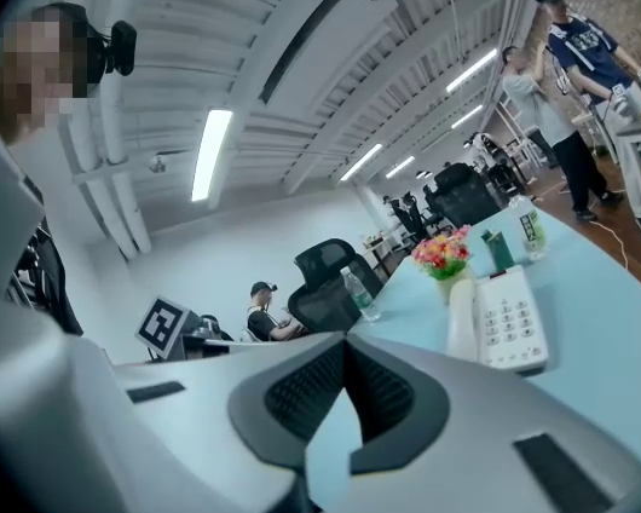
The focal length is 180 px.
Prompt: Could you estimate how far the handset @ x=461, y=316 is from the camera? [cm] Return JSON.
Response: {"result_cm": 27.6}

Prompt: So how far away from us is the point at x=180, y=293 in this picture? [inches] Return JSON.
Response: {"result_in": 89.8}

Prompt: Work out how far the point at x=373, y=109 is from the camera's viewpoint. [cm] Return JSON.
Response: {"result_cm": 278.1}

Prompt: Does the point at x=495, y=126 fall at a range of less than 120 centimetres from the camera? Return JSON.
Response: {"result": false}

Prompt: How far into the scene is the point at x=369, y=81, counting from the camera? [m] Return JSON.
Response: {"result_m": 1.899}

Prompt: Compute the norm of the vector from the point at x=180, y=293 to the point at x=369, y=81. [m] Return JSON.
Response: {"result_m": 4.009}

